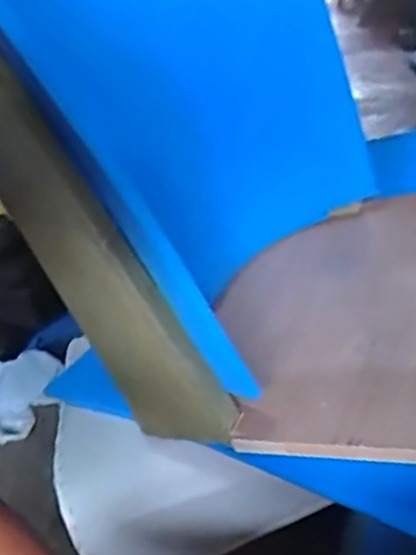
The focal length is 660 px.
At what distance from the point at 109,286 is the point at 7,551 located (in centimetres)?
35.5

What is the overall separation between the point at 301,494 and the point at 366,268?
11.99 inches

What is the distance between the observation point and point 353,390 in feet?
2.17

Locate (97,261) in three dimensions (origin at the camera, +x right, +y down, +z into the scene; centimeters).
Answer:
(-10.1, -1.1, 62.6)

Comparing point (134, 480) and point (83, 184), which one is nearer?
point (83, 184)

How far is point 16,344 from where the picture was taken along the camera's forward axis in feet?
6.70

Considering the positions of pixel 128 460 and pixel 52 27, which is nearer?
pixel 128 460

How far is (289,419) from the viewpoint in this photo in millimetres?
679

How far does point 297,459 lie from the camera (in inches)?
25.16

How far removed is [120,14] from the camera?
112.8 cm

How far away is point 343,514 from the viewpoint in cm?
96.5

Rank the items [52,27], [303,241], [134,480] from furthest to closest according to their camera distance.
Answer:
1. [52,27]
2. [303,241]
3. [134,480]

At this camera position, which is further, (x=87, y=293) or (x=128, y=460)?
(x=128, y=460)

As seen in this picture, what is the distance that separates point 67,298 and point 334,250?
1.335 ft

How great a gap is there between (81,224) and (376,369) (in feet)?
1.04

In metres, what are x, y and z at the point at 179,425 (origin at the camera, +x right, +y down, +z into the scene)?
(-0.032, 0.163, 0.709)

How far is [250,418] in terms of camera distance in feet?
2.28

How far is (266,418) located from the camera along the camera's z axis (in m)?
0.69

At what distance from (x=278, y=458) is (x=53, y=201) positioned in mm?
324

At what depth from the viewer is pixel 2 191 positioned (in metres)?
0.64

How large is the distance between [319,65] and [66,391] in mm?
556

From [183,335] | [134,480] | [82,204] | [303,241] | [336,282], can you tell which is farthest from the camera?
[303,241]

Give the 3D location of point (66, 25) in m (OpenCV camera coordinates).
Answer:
(-0.222, -0.381, 1.158)
